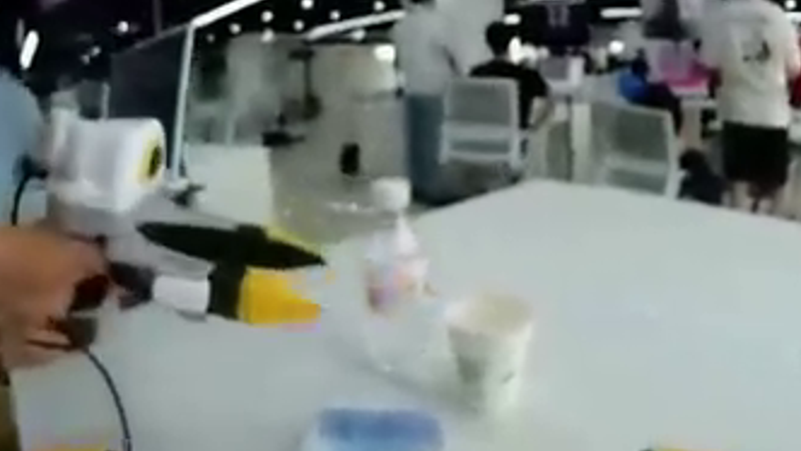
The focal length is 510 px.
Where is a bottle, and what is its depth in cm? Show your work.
Position in the image: (399, 307)
Edge pixels: (365, 277), (428, 277)
Apparent span = 428 - 365 = 63 px
Real span ≈ 5.6 cm
Depth = focal length * real span / apparent span = 510 * 5.6 / 63 = 45.3 cm
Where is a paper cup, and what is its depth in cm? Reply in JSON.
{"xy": [490, 324], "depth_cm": 40.3}
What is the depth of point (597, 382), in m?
0.42
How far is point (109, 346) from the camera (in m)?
0.54
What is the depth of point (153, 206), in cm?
33.0
